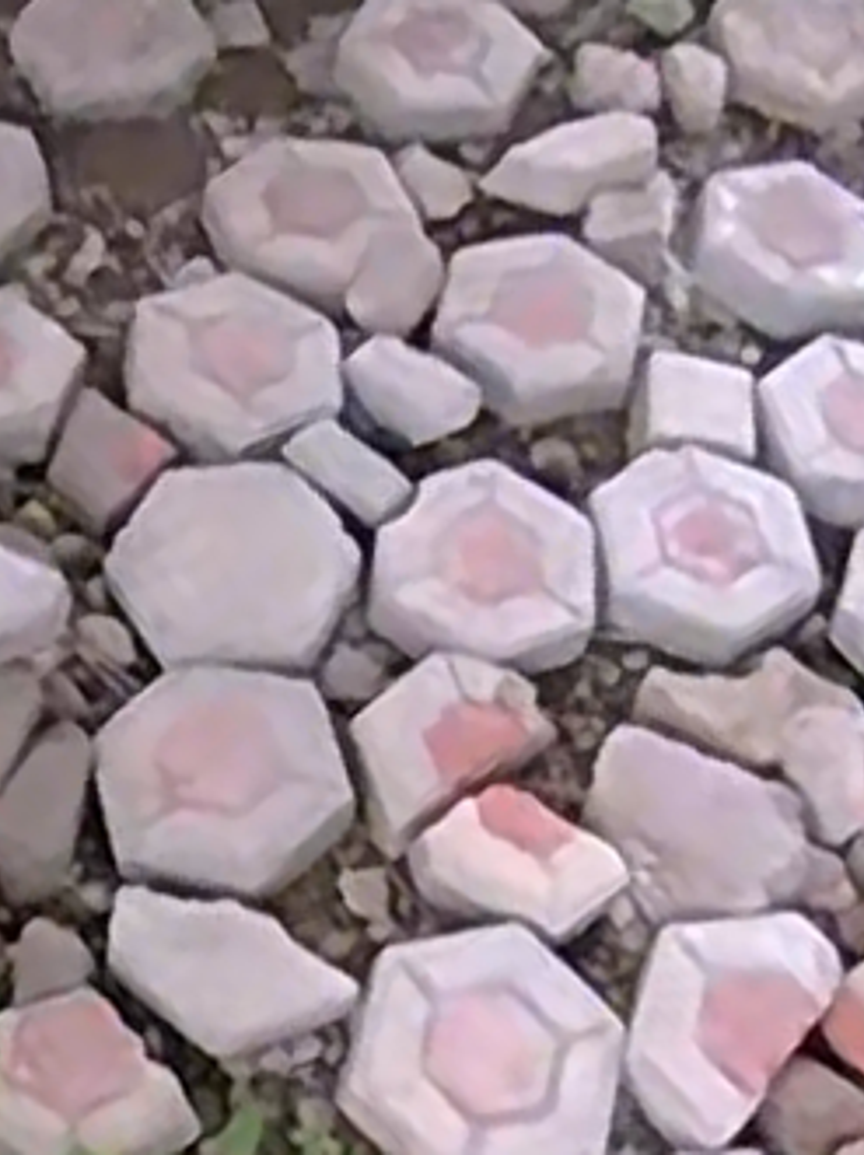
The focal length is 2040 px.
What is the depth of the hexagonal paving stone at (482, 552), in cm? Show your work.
Edges: (370, 566), (596, 565)
Real span ≈ 20.7 cm
Span in pixels = √((596 − 370)² + (566 − 565)²) = 226 px
Distance = focal length × real span / span in pixels = 2040 × 20.7 / 226 = 186.8 cm
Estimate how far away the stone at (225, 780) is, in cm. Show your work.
Edges: (95, 780), (351, 781)
Real span ≈ 21.1 cm
Span in pixels = √((351 − 95)² + (781 − 780)²) = 256 px
Distance = focal length × real span / span in pixels = 2040 × 21.1 / 256 = 168.1 cm
